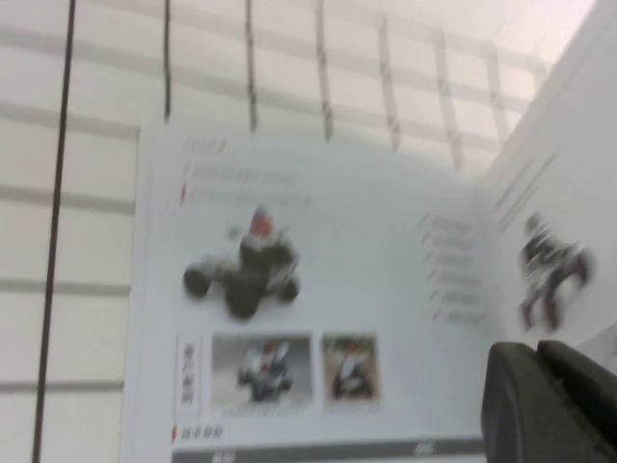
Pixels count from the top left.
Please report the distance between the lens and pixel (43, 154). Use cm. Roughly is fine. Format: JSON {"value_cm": 30}
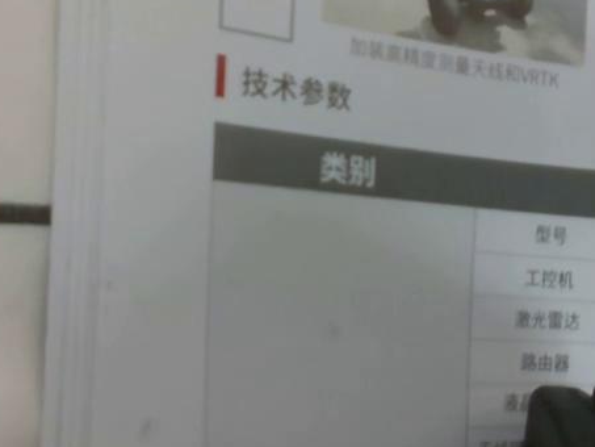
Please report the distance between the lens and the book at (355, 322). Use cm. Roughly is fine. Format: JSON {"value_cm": 12}
